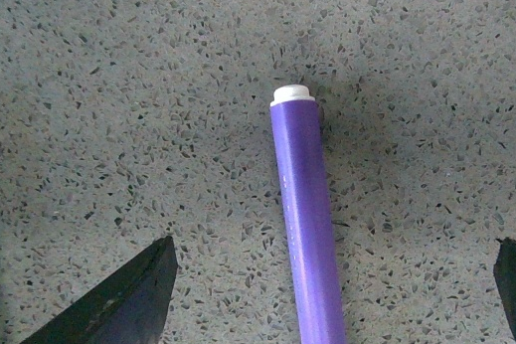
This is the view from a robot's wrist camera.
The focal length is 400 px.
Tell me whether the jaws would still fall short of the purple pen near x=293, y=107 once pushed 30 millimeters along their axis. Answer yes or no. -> yes
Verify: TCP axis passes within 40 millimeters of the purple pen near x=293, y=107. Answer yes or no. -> yes
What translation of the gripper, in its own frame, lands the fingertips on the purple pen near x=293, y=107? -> left: 9 millimeters, up: 23 millimeters, forward: 43 millimeters
